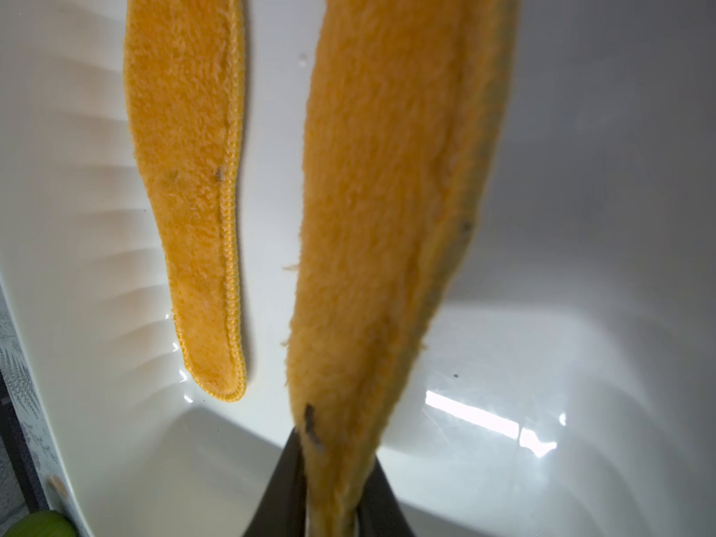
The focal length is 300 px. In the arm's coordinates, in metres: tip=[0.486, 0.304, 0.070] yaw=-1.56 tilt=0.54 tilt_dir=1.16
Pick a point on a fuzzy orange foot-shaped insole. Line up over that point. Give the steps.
Fuzzy orange foot-shaped insole: pixel (184, 49)
Spot straight below the gripper: (375, 367)
Offset right in the image: about -0.086 m
Offset up in the image: about 0.126 m
Image right, in the arm's axes = (cos(yaw), sin(yaw)) = (cos(-1.56), sin(-1.56)) = (0.011, -1.000)
Image up, in the arm's axes = (-sin(yaw), cos(yaw)) = (1.000, 0.011)
Move = offset right * image right + offset up * image up = -0.086 * (0.011, -1.000) + 0.126 * (1.000, 0.011) = (0.125, 0.087) m
Target = tip + move = (0.486, 0.304) + (0.125, 0.087) = (0.611, 0.391) m
Length of the move = sqrt(0.125^2 + 0.087^2) = 0.152 m
Already lined up (within 0.02 m)? 0.152 >= 0.02, so no
